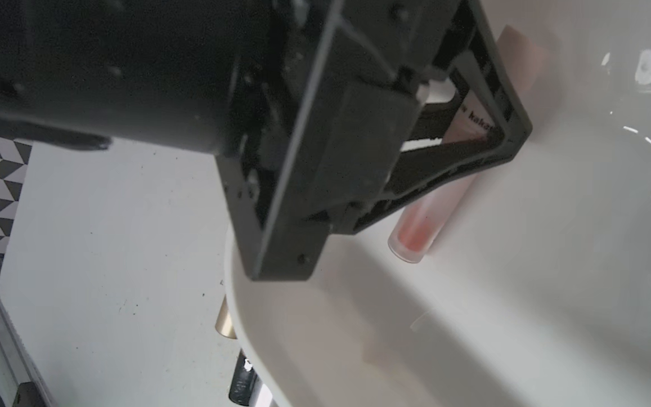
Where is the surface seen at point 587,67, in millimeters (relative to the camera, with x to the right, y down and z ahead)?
(103, -49, 145)

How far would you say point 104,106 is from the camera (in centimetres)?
7.9

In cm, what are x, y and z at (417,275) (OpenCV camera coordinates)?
(4.5, 3.3, 17.5)

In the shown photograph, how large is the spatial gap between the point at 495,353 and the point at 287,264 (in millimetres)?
110

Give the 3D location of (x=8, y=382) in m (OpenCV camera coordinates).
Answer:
(-0.362, 0.195, 0.454)

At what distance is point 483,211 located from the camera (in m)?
0.160

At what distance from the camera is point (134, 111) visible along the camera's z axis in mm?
81

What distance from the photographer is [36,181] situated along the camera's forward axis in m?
0.473

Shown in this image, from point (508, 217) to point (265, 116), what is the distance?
4.53 inches

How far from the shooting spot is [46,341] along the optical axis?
16.19 inches

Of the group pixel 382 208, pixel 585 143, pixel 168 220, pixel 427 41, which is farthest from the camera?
pixel 168 220

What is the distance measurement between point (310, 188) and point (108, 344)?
341 millimetres

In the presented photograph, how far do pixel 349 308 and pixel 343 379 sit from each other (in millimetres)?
42

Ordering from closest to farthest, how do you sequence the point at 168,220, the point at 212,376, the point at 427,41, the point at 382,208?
the point at 427,41
the point at 382,208
the point at 212,376
the point at 168,220

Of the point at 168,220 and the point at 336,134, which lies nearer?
the point at 336,134

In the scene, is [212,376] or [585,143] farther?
[212,376]

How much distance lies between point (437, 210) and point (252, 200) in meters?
0.098

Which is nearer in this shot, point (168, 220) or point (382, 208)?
point (382, 208)

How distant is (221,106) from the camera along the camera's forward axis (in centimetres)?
8.5

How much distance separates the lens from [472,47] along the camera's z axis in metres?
0.104

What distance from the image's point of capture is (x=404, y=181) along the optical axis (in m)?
0.120

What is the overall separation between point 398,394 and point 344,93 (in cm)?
14.0

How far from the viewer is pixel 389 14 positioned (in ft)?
0.224
